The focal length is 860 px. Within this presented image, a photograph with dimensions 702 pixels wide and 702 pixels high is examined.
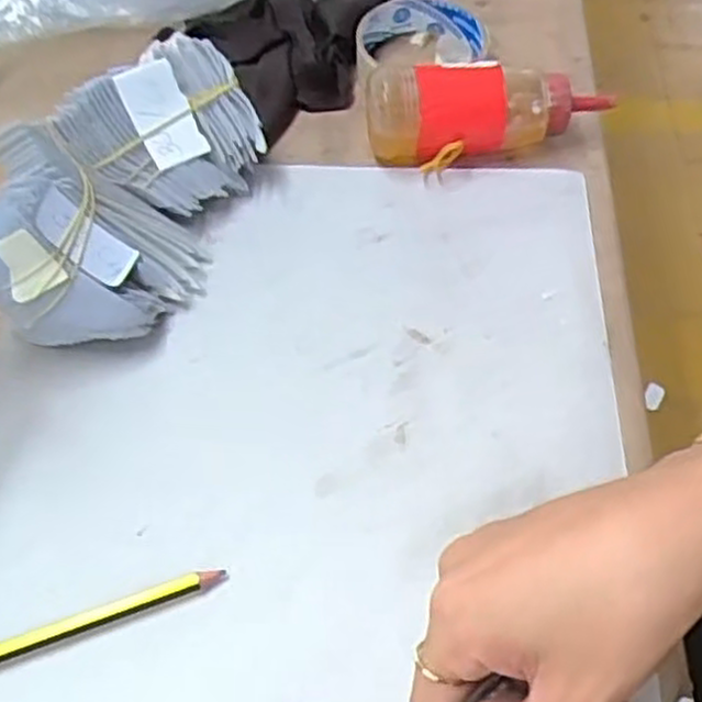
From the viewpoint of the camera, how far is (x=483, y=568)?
0.27m

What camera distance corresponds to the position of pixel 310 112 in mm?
525

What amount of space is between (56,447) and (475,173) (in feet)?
0.89

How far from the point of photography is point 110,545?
354 millimetres

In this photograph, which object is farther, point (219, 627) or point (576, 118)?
point (576, 118)

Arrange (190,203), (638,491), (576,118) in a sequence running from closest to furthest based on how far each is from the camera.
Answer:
(638,491), (190,203), (576,118)

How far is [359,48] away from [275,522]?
319 millimetres

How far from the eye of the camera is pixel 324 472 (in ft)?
1.23

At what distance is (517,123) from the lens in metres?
0.48

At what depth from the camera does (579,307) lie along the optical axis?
0.43 meters

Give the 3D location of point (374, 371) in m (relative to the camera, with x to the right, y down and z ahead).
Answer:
(0.011, 0.010, 0.409)

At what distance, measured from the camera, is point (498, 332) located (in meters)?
0.42

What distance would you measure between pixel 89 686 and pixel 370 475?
0.14 m

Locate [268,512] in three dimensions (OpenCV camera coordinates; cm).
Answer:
(-3.5, 6.8, 35.9)

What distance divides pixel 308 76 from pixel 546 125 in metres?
0.15

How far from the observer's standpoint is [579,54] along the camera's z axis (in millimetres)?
572

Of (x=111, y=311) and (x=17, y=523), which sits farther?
(x=111, y=311)

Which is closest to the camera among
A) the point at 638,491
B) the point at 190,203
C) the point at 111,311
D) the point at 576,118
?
the point at 638,491

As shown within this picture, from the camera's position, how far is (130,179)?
0.45 meters

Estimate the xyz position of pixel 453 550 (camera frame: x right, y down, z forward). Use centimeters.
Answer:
(3.5, 6.8, 29.3)

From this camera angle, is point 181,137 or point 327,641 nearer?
point 327,641

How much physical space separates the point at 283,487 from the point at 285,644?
0.07m

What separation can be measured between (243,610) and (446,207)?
0.25 meters
